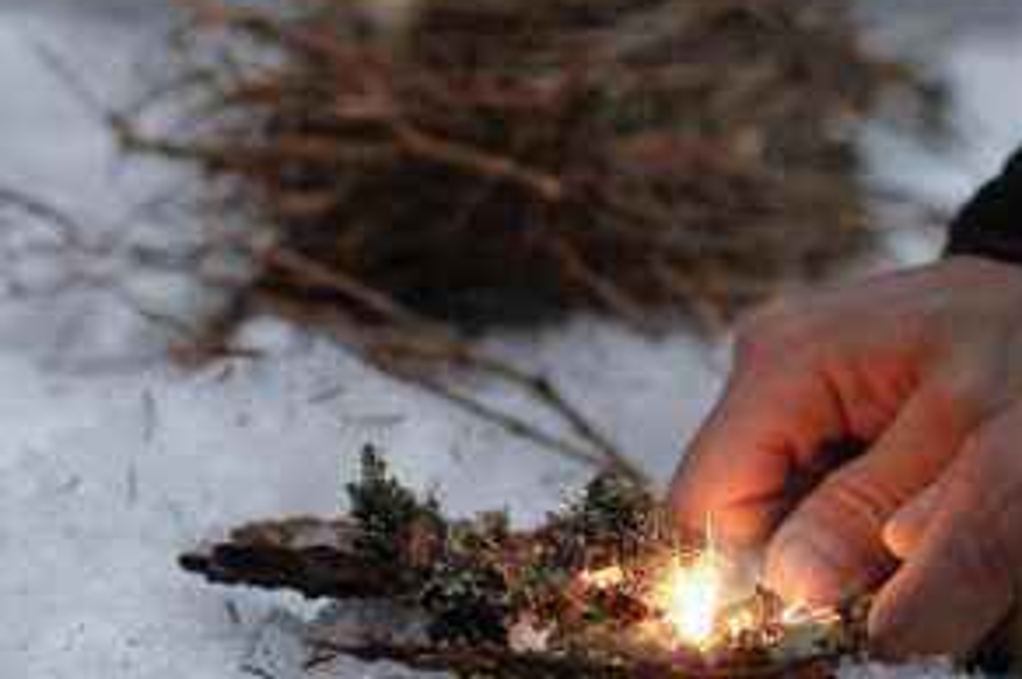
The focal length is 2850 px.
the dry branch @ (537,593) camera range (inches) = 26.3
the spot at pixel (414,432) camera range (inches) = 33.2
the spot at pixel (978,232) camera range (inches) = 30.0
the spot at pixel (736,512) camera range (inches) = 29.1
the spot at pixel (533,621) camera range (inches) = 26.4
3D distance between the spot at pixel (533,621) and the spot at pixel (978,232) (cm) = 17.4
